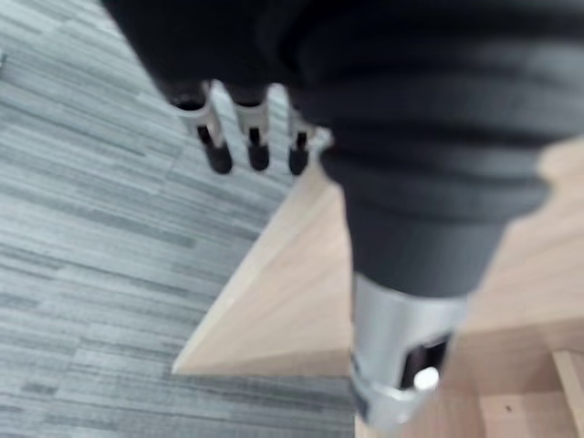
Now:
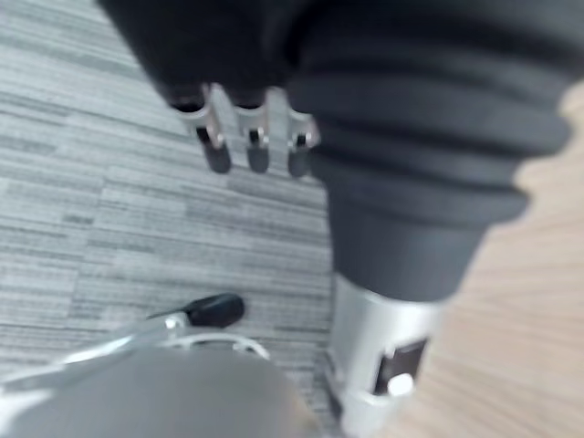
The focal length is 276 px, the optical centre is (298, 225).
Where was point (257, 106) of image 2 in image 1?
on the gripper
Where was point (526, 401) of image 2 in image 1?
out of view
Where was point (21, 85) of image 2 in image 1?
[20, 238]
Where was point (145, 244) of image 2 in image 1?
[109, 419]
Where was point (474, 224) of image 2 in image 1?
on the gripper
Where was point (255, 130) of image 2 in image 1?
on the gripper
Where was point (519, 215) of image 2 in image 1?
on the gripper
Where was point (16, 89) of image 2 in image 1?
[14, 242]
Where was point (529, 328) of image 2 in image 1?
out of view
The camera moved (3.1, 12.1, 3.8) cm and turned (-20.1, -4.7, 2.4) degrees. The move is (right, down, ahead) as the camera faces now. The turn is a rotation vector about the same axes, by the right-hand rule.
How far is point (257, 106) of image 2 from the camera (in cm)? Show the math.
Match in image 1: it moves with the camera, so can't triangulate
Estimated depth: about 11.3 cm
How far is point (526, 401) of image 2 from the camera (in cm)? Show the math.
Match in image 1: out of view, so can't triangulate
Estimated depth: about 30.7 cm
